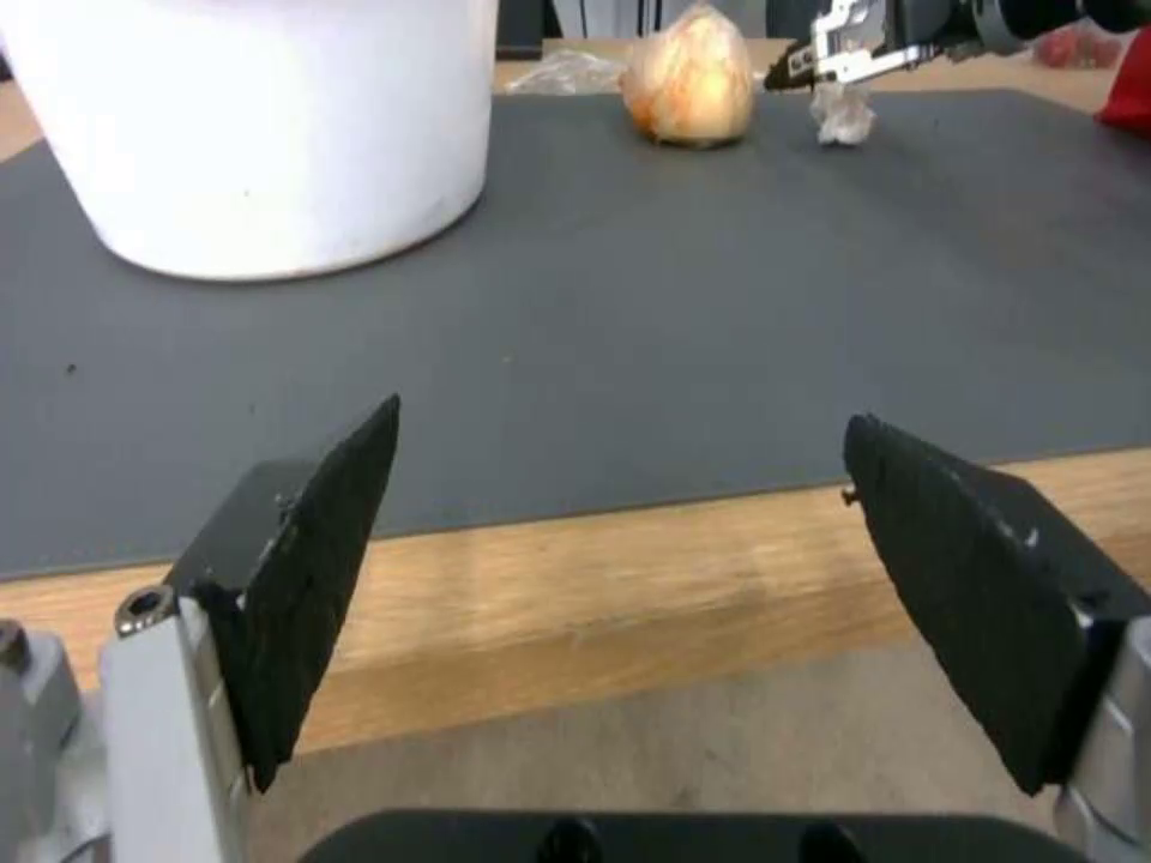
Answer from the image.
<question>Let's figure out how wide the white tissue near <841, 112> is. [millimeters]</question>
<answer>39 mm</answer>
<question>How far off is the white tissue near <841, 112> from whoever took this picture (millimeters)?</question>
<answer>386 mm</answer>
